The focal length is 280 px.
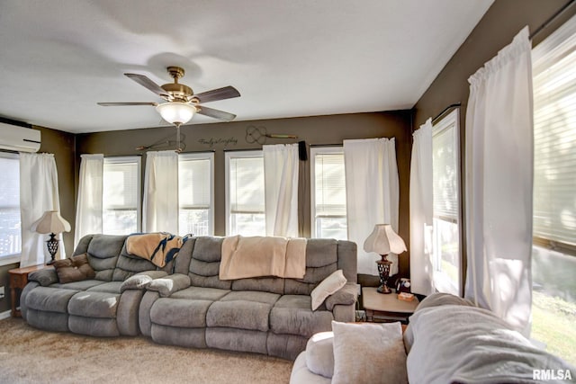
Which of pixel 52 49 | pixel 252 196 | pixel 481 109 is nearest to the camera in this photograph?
pixel 481 109

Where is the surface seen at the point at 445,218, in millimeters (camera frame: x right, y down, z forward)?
(1380, 228, 2430)

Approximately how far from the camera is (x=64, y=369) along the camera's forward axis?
242 cm

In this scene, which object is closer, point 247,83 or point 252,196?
point 247,83

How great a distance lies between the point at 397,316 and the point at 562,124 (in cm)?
216

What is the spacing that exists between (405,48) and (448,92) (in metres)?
0.54

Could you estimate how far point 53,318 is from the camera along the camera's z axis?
3045mm

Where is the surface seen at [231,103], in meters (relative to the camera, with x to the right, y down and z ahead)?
(-0.68, -1.06, 3.34)

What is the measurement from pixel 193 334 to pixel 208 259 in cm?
91

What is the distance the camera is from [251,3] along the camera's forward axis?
1580 millimetres

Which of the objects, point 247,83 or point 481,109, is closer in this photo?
point 481,109

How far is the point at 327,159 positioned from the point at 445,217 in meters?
1.75

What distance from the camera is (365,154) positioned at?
3.62 metres

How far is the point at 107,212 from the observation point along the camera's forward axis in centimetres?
461

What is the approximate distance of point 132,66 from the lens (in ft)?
7.55

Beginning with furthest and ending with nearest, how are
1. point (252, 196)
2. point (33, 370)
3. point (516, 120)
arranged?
point (252, 196), point (33, 370), point (516, 120)

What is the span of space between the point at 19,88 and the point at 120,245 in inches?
81.5

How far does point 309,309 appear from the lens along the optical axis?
101 inches

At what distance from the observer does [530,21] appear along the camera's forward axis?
4.18ft

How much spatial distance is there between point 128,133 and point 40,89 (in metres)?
1.75

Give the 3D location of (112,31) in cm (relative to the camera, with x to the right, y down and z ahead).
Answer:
(-115, -105, 181)

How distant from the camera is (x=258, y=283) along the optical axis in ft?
10.4

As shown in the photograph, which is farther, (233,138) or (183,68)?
(233,138)
